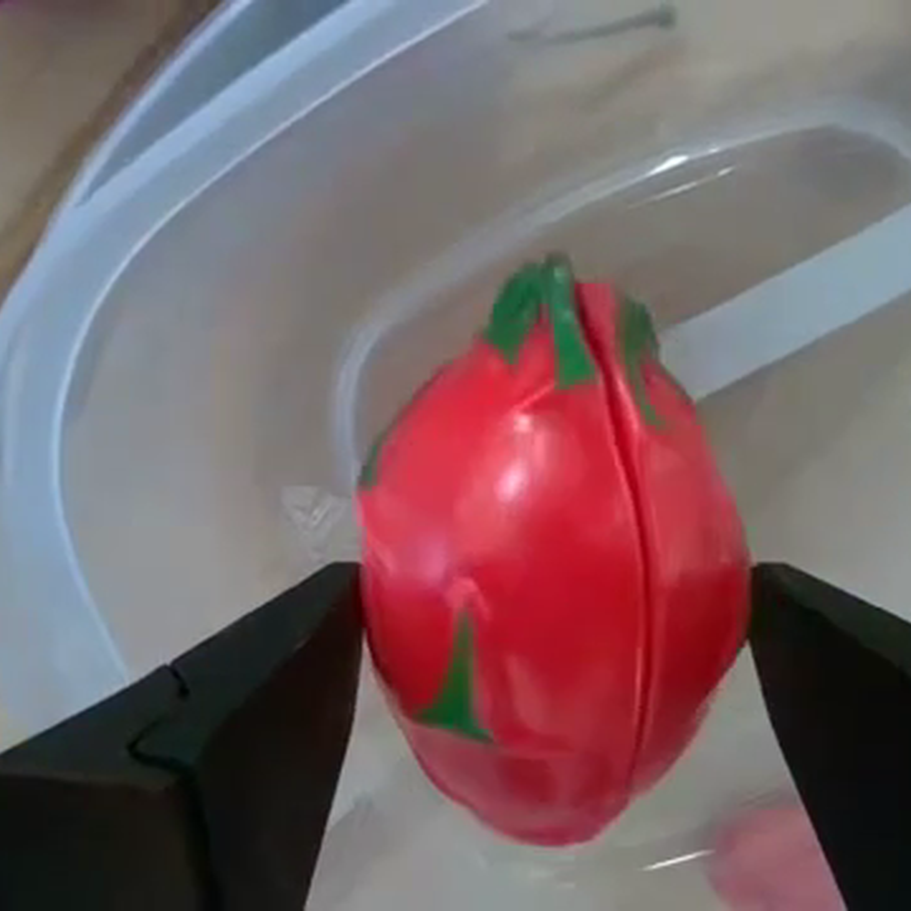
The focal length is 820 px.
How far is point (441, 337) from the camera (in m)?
0.124
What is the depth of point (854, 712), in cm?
8.1
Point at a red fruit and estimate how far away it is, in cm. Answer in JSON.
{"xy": [557, 560], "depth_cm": 8.7}
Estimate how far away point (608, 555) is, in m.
0.087
